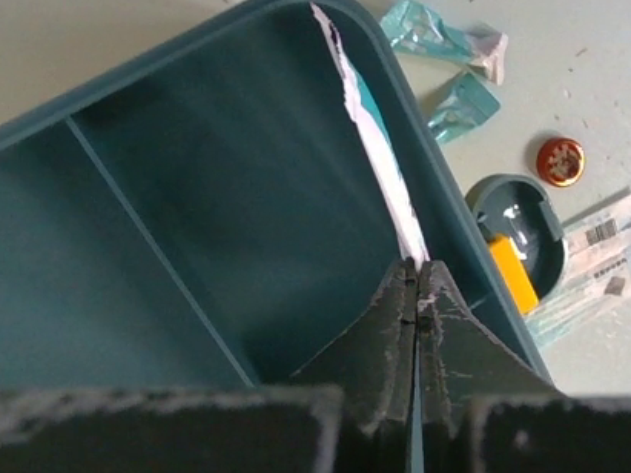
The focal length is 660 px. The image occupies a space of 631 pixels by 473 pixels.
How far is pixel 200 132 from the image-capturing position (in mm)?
191

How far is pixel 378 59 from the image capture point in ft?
0.564

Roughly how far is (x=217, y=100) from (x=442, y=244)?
0.256ft

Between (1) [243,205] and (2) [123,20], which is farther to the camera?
(2) [123,20]

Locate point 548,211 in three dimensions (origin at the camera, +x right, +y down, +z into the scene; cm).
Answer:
(8.1, -0.9, 22.0)

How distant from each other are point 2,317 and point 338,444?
0.178m

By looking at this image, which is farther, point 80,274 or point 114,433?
point 80,274

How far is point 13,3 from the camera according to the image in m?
0.270

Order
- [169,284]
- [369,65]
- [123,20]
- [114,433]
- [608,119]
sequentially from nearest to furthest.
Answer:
[114,433], [369,65], [169,284], [123,20], [608,119]

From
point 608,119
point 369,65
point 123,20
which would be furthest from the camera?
point 608,119

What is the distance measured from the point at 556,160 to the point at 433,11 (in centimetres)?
9.8

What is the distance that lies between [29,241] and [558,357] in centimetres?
28.2

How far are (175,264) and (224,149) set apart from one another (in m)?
0.036

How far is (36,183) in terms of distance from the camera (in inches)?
7.33

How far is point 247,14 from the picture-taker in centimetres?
16.2

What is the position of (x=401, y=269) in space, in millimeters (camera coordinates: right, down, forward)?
(18, 7, 135)

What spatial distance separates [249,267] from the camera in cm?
20.4

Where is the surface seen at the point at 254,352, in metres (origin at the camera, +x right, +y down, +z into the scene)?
(-0.018, 0.035, 0.212)

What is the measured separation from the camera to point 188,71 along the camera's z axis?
0.183m

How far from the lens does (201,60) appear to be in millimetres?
182

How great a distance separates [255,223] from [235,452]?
0.168 metres

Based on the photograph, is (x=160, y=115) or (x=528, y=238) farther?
(x=528, y=238)

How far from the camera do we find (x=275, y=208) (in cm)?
20.1
